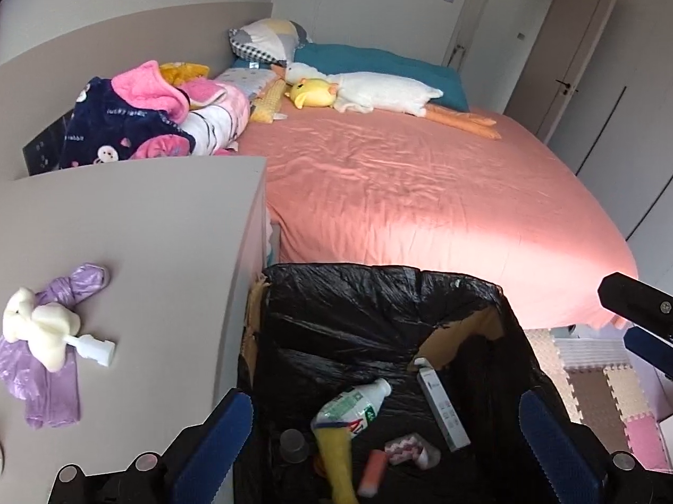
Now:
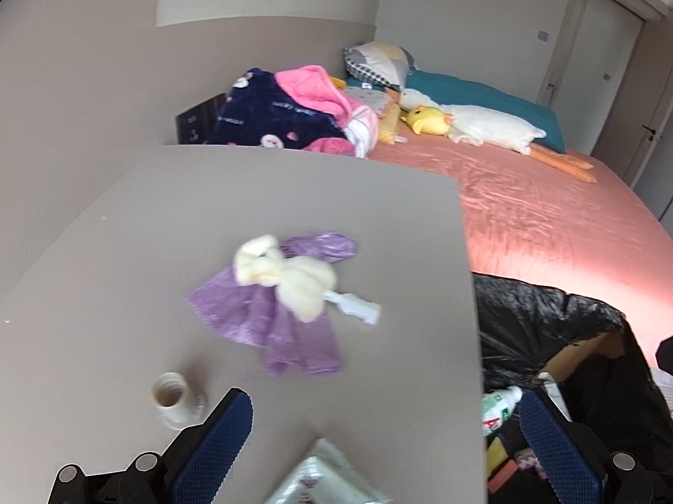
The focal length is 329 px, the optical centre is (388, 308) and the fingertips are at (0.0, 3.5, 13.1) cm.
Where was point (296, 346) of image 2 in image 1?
[43, 399]
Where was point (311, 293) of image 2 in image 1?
[50, 343]
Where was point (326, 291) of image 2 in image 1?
[65, 337]
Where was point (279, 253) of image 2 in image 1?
[28, 307]
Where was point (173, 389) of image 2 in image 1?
out of view
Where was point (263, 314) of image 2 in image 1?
[28, 367]
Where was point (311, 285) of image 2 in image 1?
[48, 336]
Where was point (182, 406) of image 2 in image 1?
out of view
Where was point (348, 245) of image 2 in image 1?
[97, 276]
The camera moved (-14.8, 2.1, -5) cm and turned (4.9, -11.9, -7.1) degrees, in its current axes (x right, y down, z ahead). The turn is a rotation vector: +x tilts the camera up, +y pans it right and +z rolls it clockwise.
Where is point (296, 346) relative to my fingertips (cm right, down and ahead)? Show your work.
Same point in image 1: (43, 399)
Lens distortion: too large to triangulate
Depth ≈ 20.7 cm
Right of the camera ≈ -6.0 cm
Down from the camera ≈ 2.5 cm
Offset = (right, down, depth) - fingertips = (-6.0, 2.5, 20.7) - (0.0, 3.5, 13.1) = (-6.0, -1.0, 7.6) cm
Between the fingers? no
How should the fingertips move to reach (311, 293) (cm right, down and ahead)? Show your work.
Same point in image 1: (50, 343)
Lens distortion: too large to triangulate
Depth ≈ 22.2 cm
Right of the camera = (x - centre x) · depth / focal length = (311 - 388) · 22.2 / 329 = -5.2 cm
Down from the camera = (y - centre y) · depth / focal length = (293 - 308) · 22.2 / 329 = -1.0 cm
Offset = (right, down, depth) - fingertips = (-5.2, -1.0, 22.2) - (0.0, 3.5, 13.1) = (-5.2, -4.5, 9.1) cm
Between the fingers? no
